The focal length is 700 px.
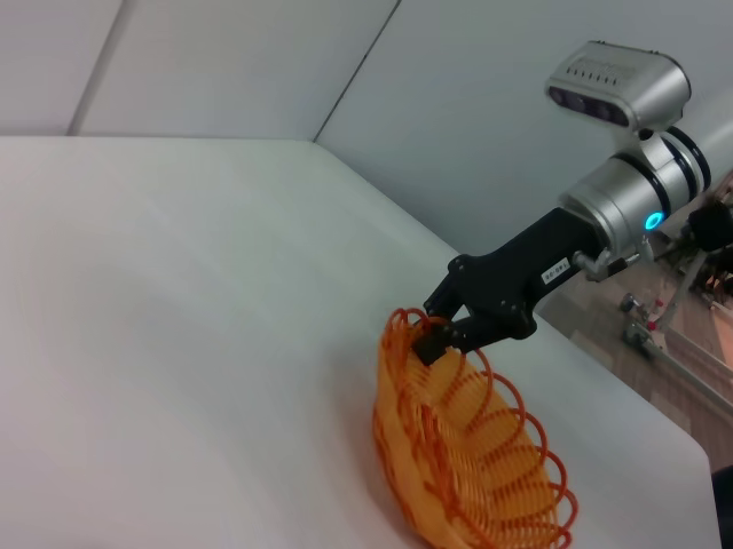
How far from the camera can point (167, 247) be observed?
485mm

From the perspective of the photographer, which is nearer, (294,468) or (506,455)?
(294,468)

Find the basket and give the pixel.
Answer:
(458, 458)

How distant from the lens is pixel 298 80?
30.59 inches

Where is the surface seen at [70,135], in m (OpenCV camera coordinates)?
(-0.223, -0.110, 0.545)

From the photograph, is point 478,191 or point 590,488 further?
point 478,191

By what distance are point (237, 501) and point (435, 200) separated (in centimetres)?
62.3

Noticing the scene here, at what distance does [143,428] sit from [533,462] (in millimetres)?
238

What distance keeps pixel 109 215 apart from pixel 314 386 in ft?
0.599

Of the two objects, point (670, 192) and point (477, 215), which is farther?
point (477, 215)

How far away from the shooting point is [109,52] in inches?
20.65

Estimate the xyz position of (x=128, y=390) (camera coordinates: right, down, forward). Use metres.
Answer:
(-0.115, 0.057, 0.353)

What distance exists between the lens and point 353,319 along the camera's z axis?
55.3cm

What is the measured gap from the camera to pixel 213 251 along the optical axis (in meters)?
0.519

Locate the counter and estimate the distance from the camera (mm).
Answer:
(172,320), 421 mm

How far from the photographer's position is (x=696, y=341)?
162.74 inches

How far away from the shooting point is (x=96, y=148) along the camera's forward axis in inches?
21.58

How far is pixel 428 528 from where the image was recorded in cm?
37.0

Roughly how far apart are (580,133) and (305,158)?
0.326 metres
